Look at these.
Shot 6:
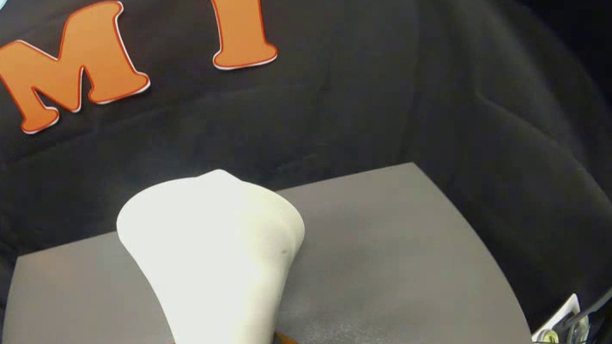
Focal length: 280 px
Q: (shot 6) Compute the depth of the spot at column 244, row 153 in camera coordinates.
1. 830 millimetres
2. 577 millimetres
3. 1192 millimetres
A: 1.
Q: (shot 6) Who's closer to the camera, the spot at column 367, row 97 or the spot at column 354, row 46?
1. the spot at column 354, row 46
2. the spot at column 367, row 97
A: 1.
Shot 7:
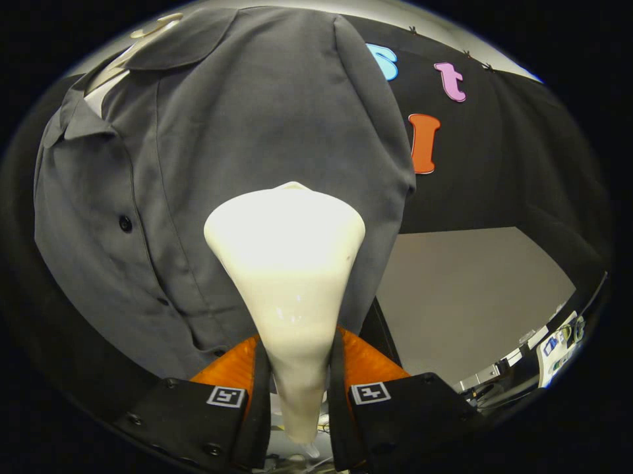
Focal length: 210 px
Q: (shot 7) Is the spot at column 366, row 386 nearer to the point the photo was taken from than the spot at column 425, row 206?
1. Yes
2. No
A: 1.
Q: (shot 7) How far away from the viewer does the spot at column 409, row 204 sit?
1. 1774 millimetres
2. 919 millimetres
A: 2.
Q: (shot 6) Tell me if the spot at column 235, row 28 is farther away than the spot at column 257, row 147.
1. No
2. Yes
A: 1.
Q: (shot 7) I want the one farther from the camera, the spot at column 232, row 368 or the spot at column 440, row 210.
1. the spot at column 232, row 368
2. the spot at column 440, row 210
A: 2.
